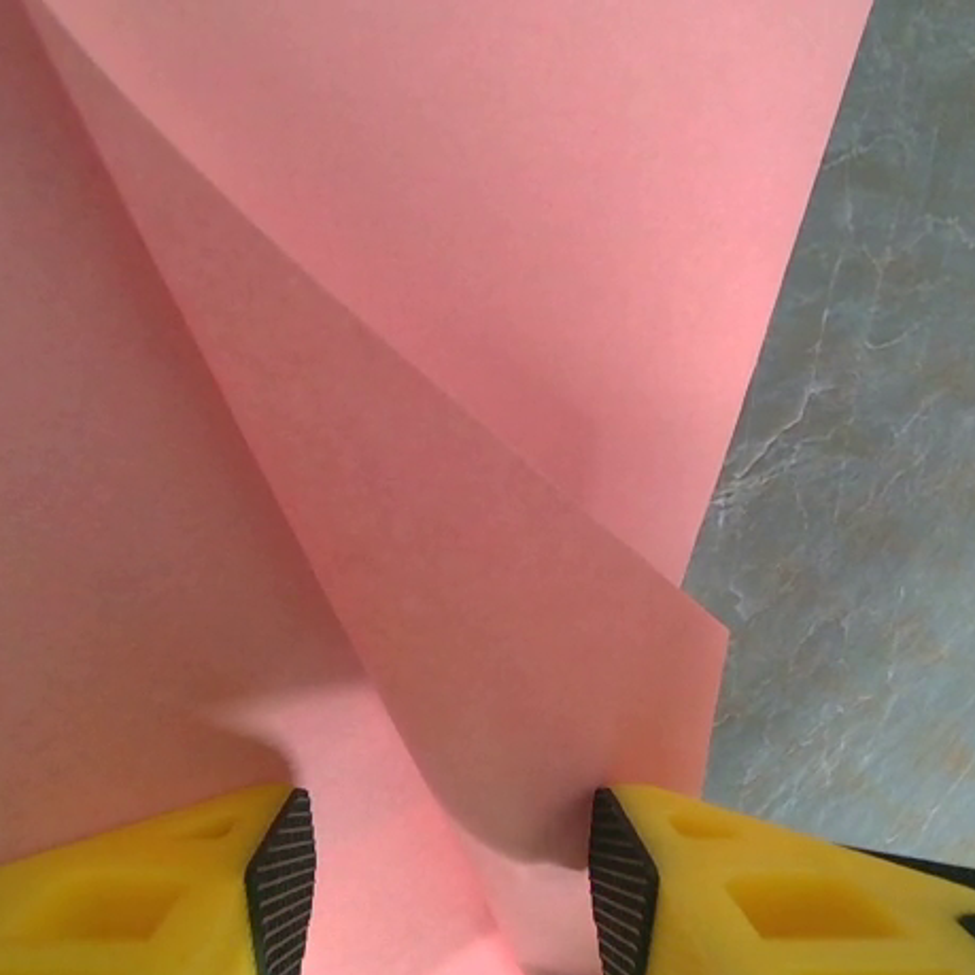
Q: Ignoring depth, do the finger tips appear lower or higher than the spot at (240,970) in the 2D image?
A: higher
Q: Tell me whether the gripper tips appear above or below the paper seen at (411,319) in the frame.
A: below
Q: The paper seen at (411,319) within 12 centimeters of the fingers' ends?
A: yes
